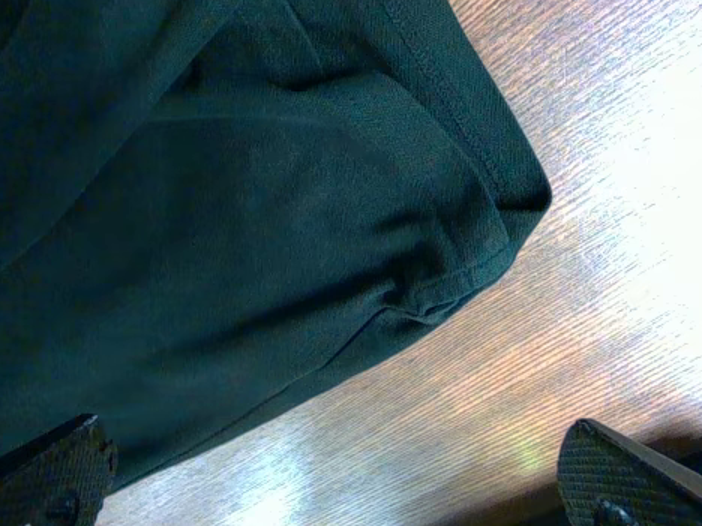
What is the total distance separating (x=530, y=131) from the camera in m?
0.196

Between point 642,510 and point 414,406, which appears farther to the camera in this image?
point 414,406

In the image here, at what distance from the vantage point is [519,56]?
0.187m

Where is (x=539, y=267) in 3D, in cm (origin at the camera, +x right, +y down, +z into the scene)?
(8.3, 0.2, 21.7)

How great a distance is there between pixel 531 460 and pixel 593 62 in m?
0.193

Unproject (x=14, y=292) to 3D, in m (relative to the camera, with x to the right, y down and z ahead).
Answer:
(-0.185, 0.016, 0.259)

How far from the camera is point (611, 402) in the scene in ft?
0.776

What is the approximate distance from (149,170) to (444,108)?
0.132m

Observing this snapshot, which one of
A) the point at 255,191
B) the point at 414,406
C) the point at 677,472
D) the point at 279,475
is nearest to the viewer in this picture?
the point at 677,472

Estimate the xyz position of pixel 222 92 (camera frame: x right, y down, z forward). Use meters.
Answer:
(-0.050, -0.066, 0.187)

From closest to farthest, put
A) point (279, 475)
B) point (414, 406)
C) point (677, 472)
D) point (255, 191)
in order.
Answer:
point (677, 472) < point (255, 191) < point (414, 406) < point (279, 475)

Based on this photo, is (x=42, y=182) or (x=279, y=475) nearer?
(x=42, y=182)

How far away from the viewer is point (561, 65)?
0.186 meters

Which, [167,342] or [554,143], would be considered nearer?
[554,143]

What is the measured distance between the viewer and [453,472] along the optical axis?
267mm

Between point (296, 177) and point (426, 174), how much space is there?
56 millimetres

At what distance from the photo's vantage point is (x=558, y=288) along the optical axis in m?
0.219

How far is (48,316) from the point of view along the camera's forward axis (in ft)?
0.858

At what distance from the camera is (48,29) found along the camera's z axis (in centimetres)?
19.2

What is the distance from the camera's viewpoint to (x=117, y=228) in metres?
0.234

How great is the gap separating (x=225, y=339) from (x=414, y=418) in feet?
0.352

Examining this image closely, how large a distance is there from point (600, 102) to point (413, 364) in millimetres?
142

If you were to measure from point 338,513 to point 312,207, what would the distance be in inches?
7.54
